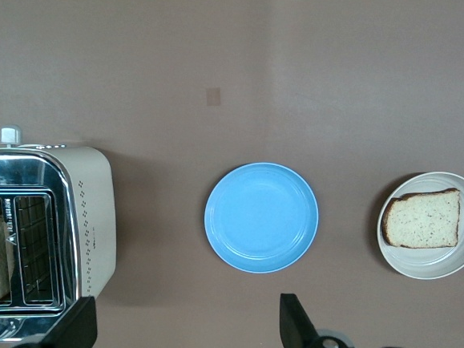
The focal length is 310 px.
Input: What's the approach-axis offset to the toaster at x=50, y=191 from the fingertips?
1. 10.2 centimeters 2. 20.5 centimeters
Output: 2.
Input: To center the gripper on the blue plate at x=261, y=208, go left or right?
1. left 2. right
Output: 2.
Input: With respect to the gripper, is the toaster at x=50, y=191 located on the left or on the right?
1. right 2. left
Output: 2.
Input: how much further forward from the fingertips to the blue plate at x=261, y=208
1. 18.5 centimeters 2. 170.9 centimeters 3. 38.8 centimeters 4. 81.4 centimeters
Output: 3.
